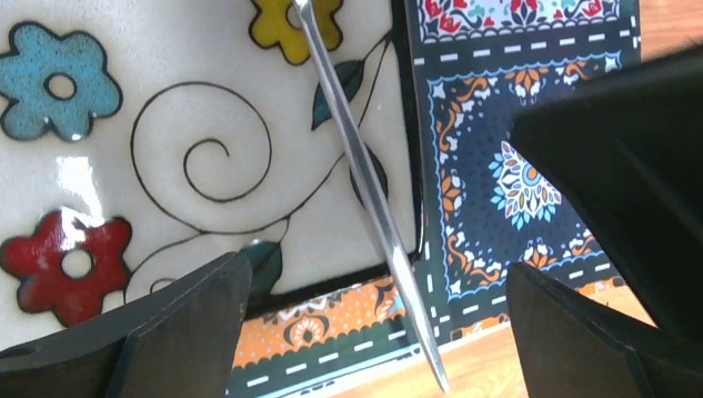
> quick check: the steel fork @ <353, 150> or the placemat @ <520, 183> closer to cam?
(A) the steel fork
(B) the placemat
A
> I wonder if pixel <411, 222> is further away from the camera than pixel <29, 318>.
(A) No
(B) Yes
B
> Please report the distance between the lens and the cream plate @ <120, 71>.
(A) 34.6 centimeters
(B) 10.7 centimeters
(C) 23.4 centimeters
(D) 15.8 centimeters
D
